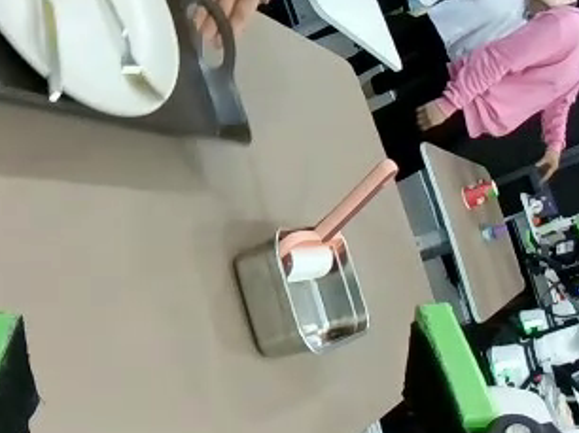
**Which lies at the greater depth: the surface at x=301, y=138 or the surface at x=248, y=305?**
surface at x=301, y=138

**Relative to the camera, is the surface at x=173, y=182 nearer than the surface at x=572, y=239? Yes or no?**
Yes

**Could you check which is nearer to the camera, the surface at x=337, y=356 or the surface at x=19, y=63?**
surface at x=19, y=63

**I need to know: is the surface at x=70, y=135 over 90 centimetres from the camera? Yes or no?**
No

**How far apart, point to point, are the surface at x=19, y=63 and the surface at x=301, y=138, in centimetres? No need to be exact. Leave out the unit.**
52

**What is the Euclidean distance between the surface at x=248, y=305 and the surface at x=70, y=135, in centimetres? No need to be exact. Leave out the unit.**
24

